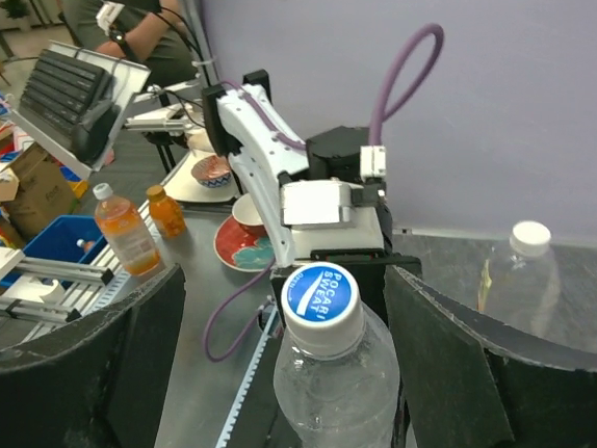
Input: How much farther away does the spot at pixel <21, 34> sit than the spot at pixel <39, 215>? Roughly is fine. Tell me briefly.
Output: Around 2.32m deeper.
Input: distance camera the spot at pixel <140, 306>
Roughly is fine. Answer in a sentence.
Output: It's about 0.10m away.
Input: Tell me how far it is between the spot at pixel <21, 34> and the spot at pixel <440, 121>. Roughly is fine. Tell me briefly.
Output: approx 5.56m
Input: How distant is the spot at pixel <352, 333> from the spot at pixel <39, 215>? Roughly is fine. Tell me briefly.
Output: Close to 2.59m.
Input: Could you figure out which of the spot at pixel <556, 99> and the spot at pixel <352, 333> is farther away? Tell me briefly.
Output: The spot at pixel <556, 99>.
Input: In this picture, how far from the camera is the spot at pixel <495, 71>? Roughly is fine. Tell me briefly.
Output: Approximately 0.65m.
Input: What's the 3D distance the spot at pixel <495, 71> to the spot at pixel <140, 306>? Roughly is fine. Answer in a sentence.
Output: I get 0.70m.
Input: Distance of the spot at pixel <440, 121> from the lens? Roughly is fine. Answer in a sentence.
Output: Its depth is about 0.73m.
